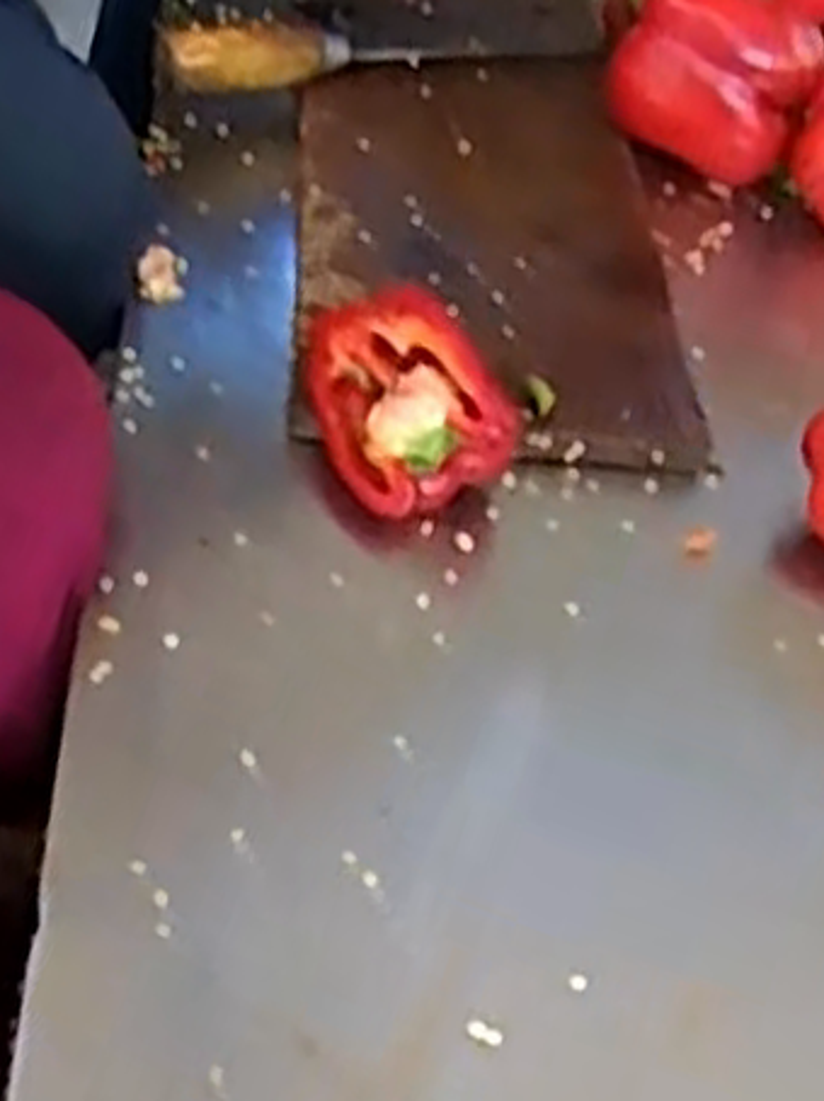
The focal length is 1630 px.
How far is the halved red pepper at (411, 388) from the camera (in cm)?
61.4
